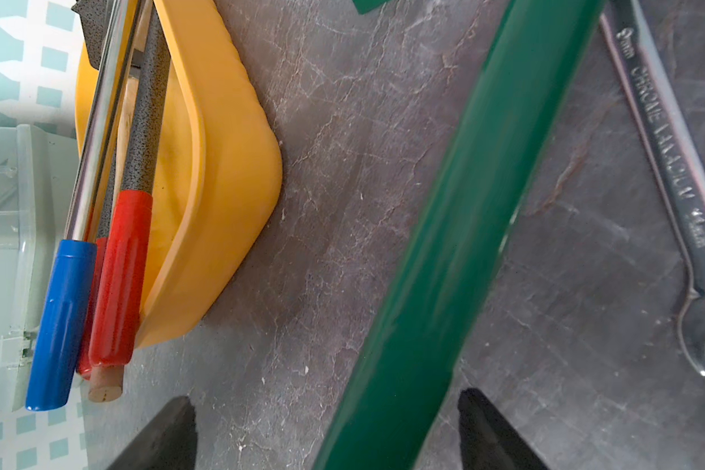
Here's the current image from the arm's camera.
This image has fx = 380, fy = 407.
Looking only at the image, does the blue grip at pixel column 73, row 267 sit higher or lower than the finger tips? higher
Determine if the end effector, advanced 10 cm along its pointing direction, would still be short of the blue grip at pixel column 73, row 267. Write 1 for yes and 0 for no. 1
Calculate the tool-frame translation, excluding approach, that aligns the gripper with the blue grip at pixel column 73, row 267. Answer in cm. 18.8 cm to the left, 7.6 cm down
